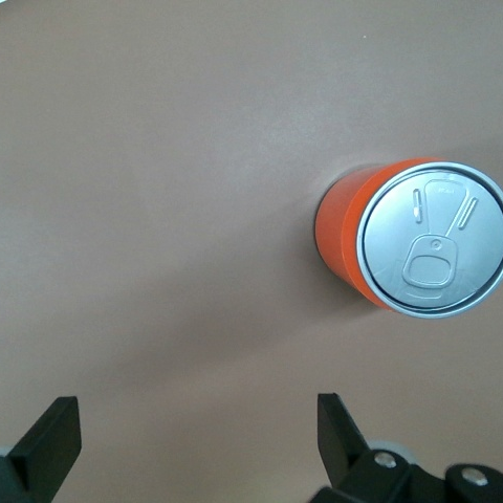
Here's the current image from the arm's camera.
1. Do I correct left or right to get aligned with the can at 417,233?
right
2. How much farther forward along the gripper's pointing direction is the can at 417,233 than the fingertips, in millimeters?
263
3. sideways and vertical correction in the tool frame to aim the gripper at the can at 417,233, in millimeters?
right 213, up 50
